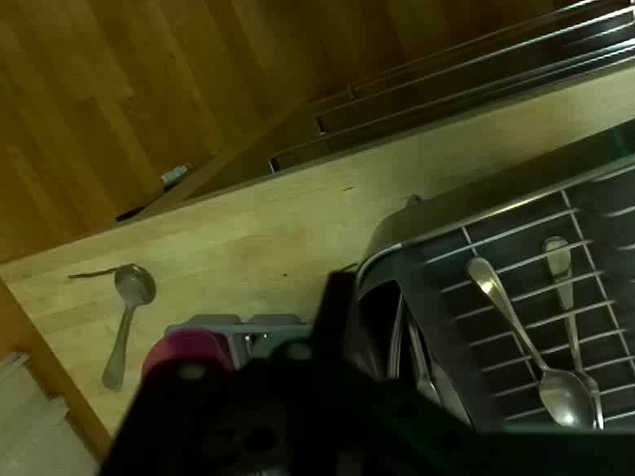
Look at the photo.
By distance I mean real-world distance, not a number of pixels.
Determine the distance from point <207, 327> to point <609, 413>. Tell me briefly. approx 15.3 inches
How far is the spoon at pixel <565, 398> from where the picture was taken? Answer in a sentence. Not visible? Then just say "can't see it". It's roughly 19.9 inches from the lens.
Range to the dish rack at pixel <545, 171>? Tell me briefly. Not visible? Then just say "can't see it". Roughly 16.8 inches.
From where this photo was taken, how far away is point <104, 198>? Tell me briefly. 69.8 inches.
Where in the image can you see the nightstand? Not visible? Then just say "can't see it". can't see it
